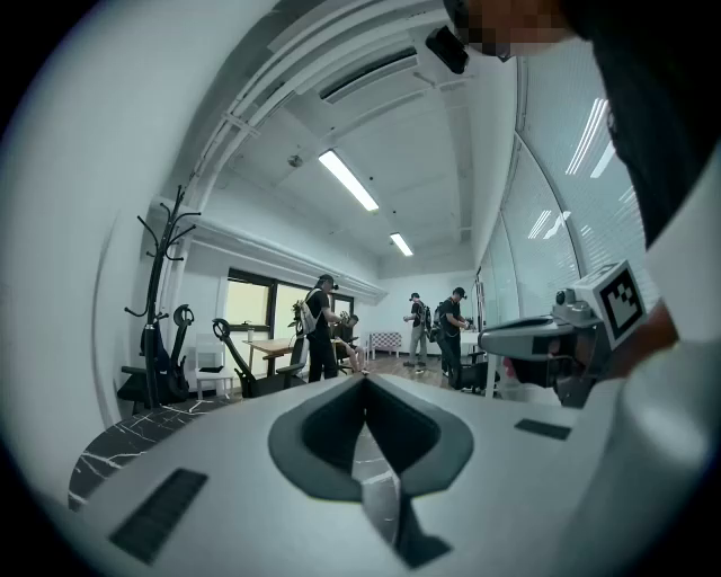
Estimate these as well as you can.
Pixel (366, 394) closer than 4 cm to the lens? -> No
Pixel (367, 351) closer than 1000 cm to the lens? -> Yes
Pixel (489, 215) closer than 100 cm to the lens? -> No
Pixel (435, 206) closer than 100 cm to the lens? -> No
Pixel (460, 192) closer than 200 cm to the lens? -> No
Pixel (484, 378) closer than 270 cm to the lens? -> Yes
